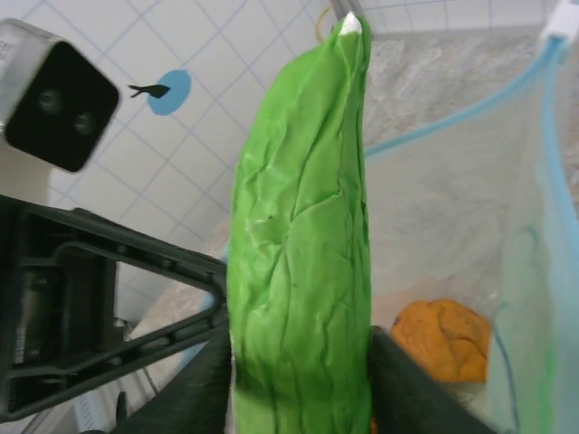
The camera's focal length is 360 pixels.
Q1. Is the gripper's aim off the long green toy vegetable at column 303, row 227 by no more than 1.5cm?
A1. no

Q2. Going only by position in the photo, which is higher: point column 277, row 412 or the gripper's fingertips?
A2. the gripper's fingertips

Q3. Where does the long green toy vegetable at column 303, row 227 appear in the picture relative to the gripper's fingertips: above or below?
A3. above

